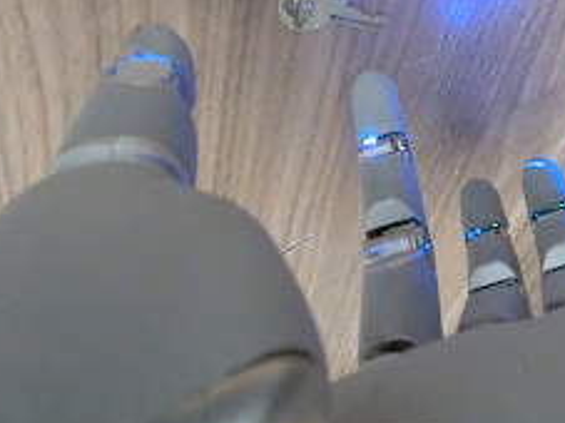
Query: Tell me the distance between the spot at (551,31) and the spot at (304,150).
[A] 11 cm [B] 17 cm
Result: [A] 11 cm
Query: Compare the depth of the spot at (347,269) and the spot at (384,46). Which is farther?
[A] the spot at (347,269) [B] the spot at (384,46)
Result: [A] the spot at (347,269)
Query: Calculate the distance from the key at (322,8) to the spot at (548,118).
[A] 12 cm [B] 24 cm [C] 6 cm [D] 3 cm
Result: [A] 12 cm
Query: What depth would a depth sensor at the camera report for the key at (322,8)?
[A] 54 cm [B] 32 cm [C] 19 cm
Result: [C] 19 cm
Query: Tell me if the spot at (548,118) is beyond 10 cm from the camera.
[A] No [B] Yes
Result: [B] Yes
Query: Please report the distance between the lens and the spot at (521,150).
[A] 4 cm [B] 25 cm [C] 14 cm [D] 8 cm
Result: [B] 25 cm
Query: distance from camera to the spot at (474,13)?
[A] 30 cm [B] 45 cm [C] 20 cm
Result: [C] 20 cm
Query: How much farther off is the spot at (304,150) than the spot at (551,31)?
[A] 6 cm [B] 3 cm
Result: [B] 3 cm
